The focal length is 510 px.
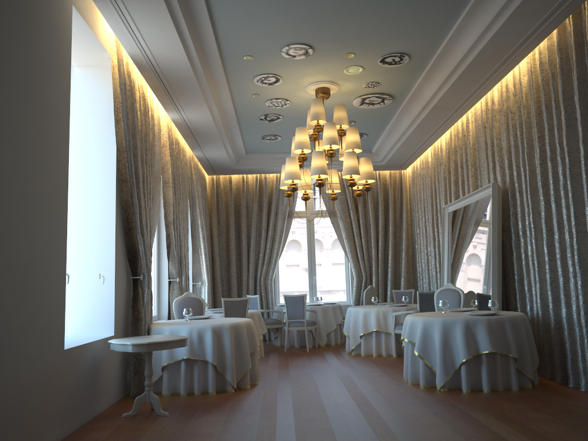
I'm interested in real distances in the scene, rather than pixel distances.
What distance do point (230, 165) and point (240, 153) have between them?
42cm

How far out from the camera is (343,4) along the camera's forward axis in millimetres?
5605

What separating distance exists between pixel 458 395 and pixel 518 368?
89cm

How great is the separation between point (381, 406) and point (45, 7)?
491 centimetres

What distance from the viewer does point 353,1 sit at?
556 centimetres

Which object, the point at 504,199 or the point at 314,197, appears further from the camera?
the point at 314,197

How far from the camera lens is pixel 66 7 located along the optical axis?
4833 mm

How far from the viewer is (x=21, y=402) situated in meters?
3.78

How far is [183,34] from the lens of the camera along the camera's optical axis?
226 inches

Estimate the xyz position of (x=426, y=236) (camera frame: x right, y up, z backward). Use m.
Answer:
(3.01, -0.37, -11.56)

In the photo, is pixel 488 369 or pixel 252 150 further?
pixel 252 150

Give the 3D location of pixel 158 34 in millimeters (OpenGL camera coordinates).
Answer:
(-1491, 2048, -5615)

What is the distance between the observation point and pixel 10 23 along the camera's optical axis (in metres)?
3.78

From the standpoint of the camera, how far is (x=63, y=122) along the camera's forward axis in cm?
468

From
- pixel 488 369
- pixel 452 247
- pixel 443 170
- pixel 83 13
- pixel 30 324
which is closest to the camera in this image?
pixel 30 324

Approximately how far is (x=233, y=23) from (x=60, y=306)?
3.64 metres

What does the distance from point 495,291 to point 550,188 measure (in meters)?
1.65

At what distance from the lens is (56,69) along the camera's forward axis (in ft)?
15.0

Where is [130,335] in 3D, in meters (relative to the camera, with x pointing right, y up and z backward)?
(-2.10, -1.48, -6.54)

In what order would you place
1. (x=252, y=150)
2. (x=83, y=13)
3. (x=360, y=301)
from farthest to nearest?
(x=360, y=301), (x=252, y=150), (x=83, y=13)

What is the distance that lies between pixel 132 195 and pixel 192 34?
2053 millimetres

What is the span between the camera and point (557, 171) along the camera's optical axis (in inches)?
242

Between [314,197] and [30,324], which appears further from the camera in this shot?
[314,197]
